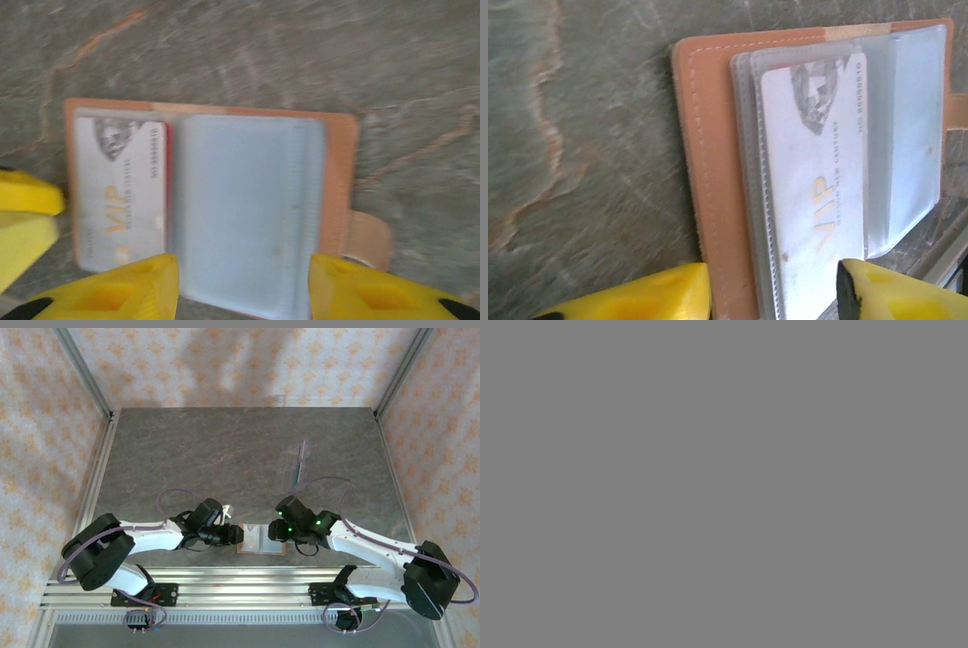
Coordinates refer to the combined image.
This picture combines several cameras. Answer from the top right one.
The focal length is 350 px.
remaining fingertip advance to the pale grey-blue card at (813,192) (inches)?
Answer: Around 1.0 inches to go.
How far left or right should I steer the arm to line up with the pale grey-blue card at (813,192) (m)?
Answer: Best guess: 0.013 meters to the right.
